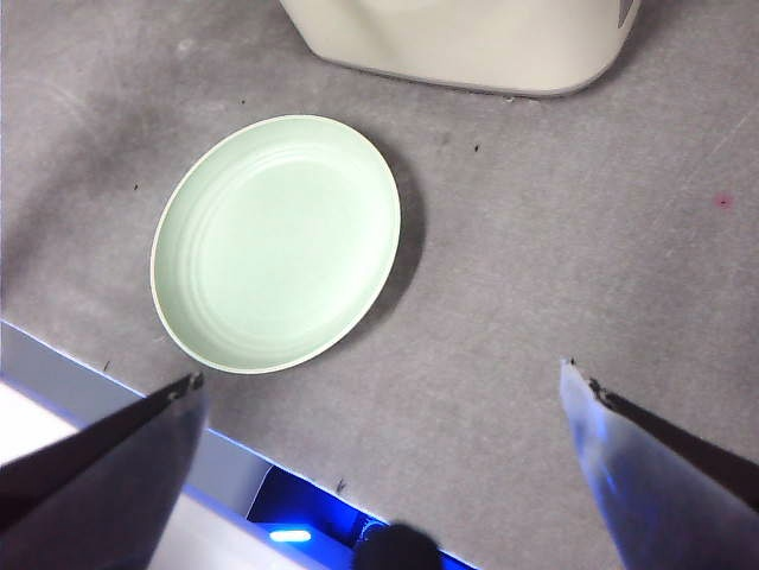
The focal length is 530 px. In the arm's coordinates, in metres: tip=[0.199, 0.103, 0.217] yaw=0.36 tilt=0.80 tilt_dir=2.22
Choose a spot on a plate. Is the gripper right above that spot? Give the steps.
Plate: at (275, 244)
Spot straight below the gripper: (481, 456)
Offset right in the image ≈ -0.144 m
Offset up in the image ≈ 0.151 m
Image right, in the arm's axes = (cos(yaw), sin(yaw)) = (cos(0.36), sin(0.36)) = (0.936, 0.352)
Image up, in the arm's axes = (-sin(yaw), cos(yaw)) = (-0.352, 0.936)
Move = offset right × image right + offset up × image up = -0.144 × (0.936, 0.352) + 0.151 × (-0.352, 0.936) = (-0.188, 0.091) m
New position = tip + move = (0.199, 0.103) + (-0.188, 0.091) = (0.011, 0.194) m
Length of the move = √((-0.188)² + 0.091²) = 0.209 m
Lined up (within 0.02 m)? 0.209 ≥ 0.02, so no
